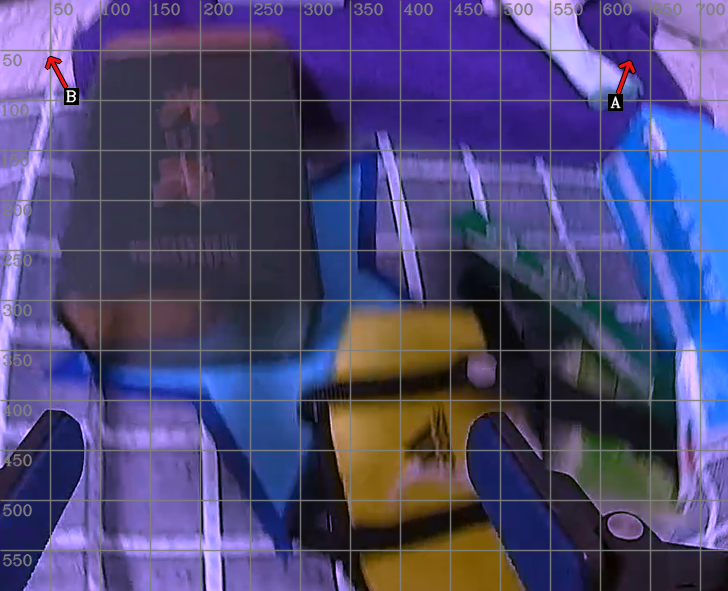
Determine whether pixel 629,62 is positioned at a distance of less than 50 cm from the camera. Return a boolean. true
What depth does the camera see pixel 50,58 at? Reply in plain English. Maybe 25.1 cm.
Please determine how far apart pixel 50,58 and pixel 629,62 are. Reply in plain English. Around 38.8 cm, point to point.
